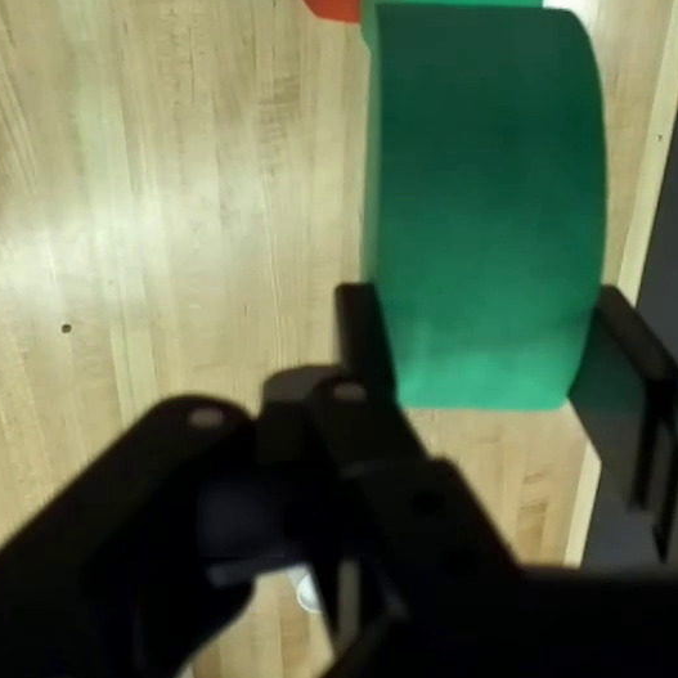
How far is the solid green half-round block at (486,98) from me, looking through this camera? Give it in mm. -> That's 162 millimetres.
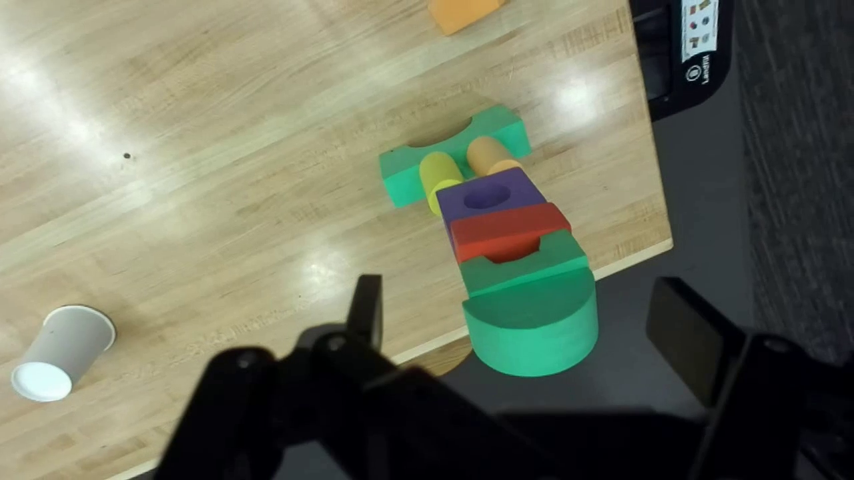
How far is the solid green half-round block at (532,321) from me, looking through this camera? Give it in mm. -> That's 273 millimetres.
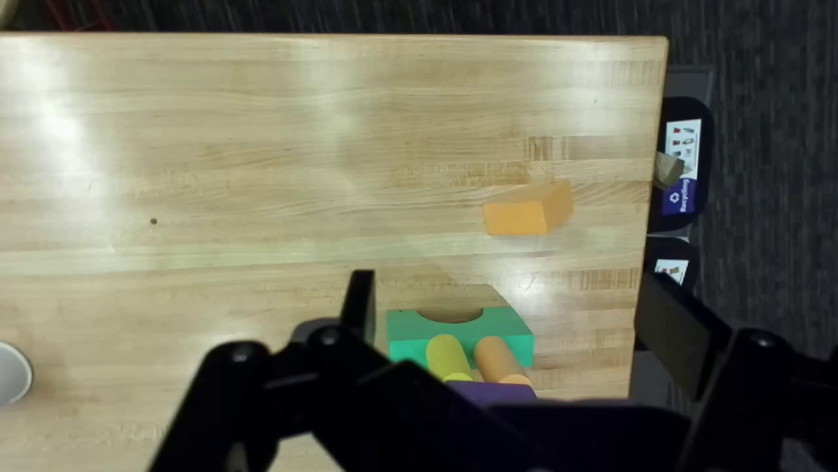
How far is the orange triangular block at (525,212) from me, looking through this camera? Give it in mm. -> That's 523 millimetres.
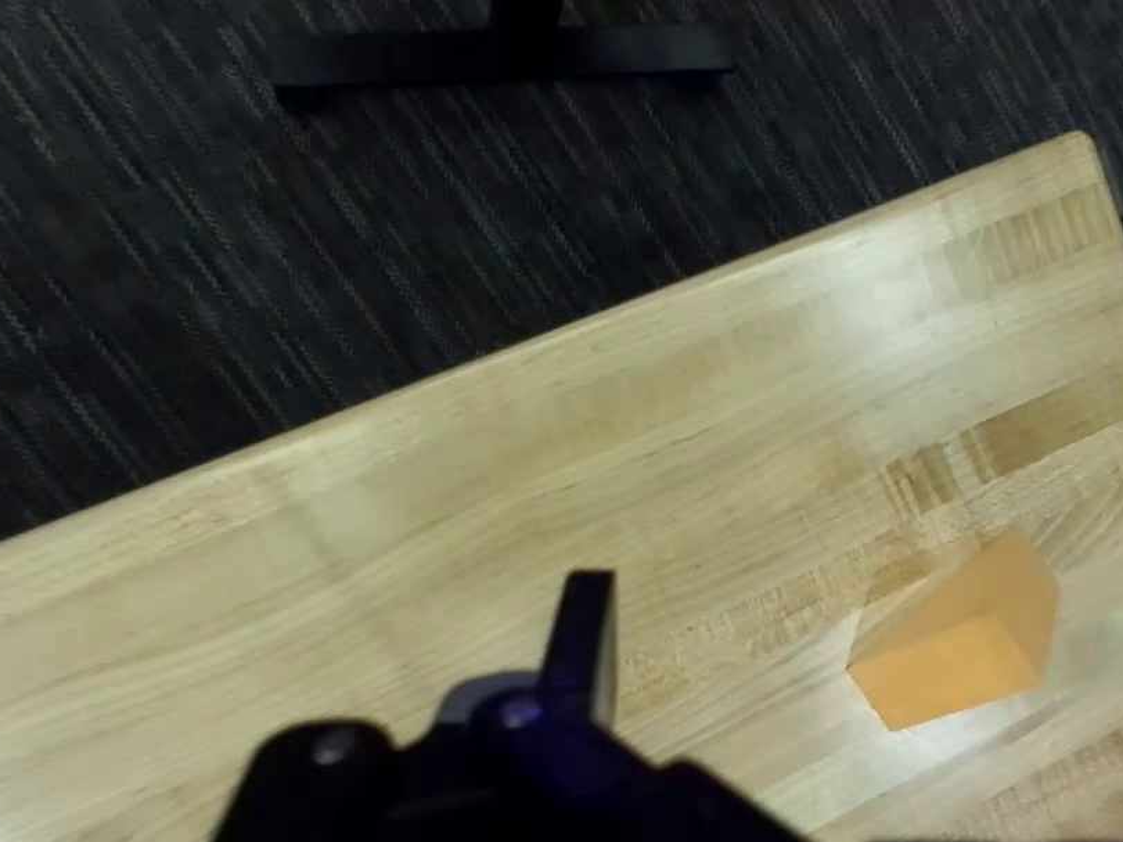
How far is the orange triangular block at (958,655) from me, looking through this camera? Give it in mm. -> That's 426 millimetres.
